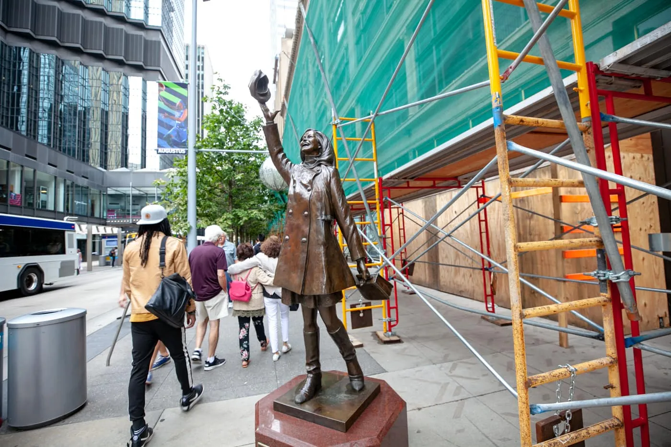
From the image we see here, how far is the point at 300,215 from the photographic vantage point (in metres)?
2.41

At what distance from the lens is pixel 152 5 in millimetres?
46594

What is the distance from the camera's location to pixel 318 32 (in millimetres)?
7941

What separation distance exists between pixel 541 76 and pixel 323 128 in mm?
6222

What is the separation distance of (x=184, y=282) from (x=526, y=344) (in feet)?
15.4

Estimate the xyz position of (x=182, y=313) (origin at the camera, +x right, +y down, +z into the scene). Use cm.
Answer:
(-127, 75, 272)

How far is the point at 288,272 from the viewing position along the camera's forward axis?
235cm

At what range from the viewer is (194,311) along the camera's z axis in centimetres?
306

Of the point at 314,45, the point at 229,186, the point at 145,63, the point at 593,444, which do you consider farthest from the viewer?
the point at 145,63

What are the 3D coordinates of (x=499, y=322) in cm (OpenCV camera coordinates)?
(278, 168, 552)

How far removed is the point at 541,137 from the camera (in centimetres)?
330

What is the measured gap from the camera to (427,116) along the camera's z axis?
3850 millimetres

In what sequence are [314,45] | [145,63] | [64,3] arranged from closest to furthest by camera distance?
[314,45]
[64,3]
[145,63]

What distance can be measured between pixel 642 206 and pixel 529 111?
149 inches

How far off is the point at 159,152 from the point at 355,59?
5.55 m

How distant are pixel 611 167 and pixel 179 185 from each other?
10.6m

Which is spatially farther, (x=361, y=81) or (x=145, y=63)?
(x=145, y=63)

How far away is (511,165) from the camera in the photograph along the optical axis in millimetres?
4730

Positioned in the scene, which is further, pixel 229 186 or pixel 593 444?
pixel 229 186

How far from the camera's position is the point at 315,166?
2543 mm

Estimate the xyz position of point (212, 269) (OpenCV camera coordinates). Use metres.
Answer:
(-1.60, 0.59, 4.21)

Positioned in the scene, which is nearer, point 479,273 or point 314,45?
point 314,45

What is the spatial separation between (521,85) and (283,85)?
2648 cm
